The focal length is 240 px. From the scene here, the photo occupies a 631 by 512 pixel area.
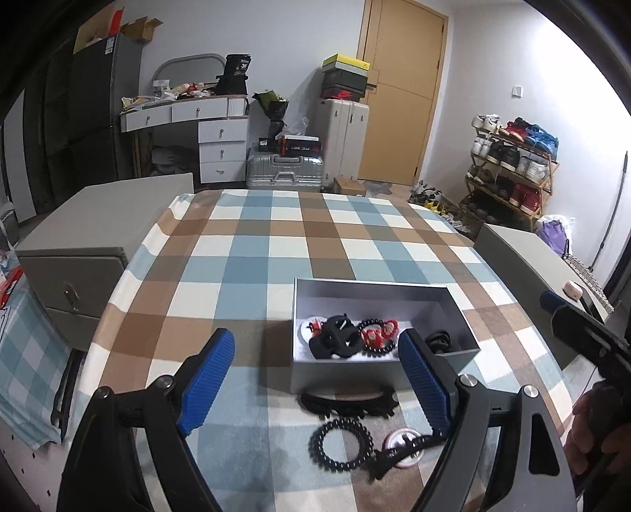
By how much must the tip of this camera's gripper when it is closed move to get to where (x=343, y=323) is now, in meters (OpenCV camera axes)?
(0.029, 0.022, 0.117)

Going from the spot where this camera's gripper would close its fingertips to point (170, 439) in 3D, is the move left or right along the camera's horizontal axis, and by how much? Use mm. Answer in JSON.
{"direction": "left", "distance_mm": 39}

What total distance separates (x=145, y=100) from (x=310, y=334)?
198.6 cm

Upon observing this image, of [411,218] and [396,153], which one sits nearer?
[411,218]

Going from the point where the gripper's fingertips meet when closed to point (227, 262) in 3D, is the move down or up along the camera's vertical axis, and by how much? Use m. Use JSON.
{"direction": "up", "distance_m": 0.044}

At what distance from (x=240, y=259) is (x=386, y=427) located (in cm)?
29.9

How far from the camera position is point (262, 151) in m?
1.405

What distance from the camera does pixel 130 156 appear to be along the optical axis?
4.405 feet

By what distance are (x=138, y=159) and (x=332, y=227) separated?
1.878m

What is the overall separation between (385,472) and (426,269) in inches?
13.26

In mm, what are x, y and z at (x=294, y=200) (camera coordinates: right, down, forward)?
(-53, -163, 562)

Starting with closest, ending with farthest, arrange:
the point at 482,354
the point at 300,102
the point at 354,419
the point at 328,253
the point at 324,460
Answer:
the point at 324,460
the point at 354,419
the point at 482,354
the point at 328,253
the point at 300,102

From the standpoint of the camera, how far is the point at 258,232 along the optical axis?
0.428 m

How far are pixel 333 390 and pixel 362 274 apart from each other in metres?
0.202

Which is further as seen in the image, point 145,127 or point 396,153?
point 396,153

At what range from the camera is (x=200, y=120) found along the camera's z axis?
125.2cm

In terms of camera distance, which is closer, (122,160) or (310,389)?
(310,389)

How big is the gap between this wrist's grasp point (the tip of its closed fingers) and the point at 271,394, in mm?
118

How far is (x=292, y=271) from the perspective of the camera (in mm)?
354

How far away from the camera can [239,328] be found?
0.260 meters

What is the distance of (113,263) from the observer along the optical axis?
11.00 inches

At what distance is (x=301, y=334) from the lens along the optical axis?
263mm

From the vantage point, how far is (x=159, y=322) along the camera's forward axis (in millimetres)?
244

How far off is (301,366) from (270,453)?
0.286ft

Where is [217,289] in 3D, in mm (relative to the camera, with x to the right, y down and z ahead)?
(-130, 27, 303)

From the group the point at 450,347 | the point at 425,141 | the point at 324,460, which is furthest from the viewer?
the point at 425,141

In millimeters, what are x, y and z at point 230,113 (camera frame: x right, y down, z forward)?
(-564, -1030, 1294)
